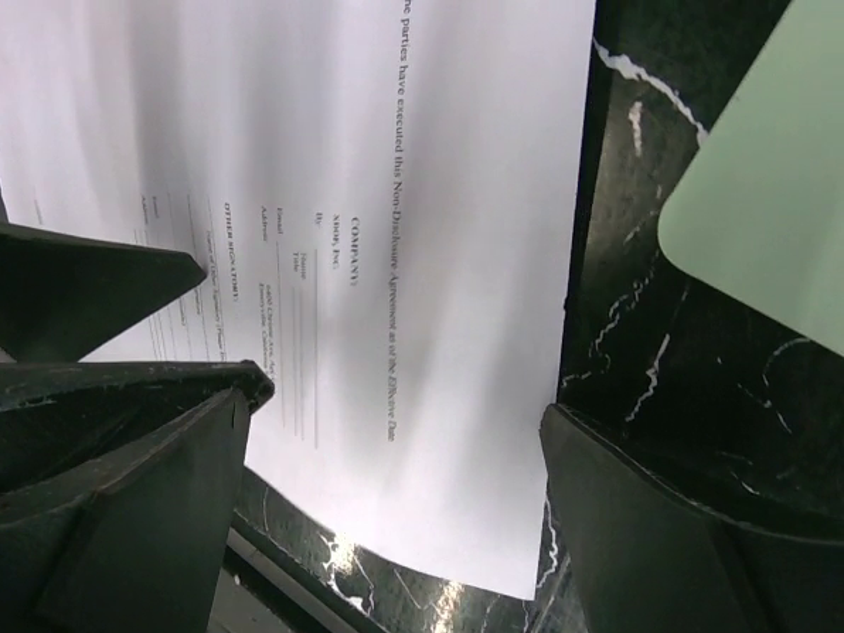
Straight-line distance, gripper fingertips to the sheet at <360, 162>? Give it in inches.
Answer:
roughly 3.0 inches
